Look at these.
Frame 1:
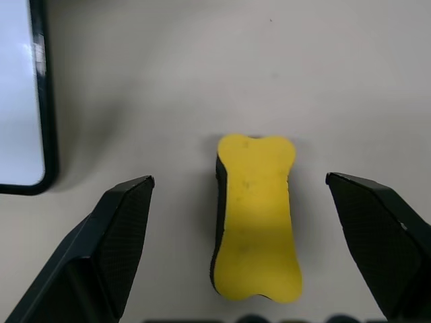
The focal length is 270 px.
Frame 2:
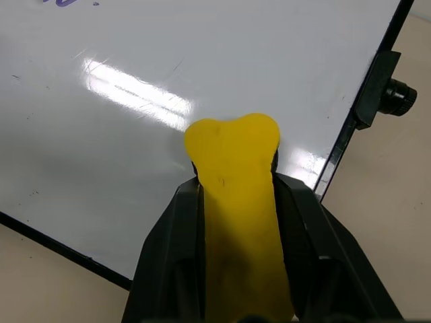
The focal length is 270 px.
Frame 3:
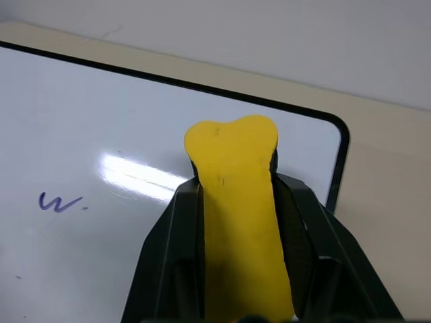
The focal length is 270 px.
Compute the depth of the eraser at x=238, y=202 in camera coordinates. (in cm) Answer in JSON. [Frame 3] {"value_cm": 9.0}
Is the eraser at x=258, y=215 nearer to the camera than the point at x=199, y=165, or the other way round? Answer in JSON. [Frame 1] {"value": "eraser at x=258, y=215"}
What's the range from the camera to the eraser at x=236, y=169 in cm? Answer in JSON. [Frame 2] {"value_cm": 9.1}
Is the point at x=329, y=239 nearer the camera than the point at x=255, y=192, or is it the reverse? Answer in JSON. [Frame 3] {"value": "point at x=329, y=239"}
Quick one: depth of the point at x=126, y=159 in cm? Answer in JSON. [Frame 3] {"value_cm": 14.2}
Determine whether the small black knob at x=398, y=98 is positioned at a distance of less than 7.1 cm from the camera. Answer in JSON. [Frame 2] {"value": false}
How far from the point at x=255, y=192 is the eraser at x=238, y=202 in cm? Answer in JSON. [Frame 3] {"value_cm": 0.7}
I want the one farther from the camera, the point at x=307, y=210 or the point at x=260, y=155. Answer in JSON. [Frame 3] {"value": "point at x=260, y=155"}
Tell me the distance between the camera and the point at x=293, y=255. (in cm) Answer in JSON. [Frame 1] {"value_cm": 10.6}
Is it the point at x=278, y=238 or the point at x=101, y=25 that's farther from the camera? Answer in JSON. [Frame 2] {"value": "point at x=101, y=25"}
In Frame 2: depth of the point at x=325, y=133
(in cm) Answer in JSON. {"value_cm": 11.2}
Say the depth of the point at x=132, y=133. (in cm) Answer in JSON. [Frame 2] {"value_cm": 11.5}
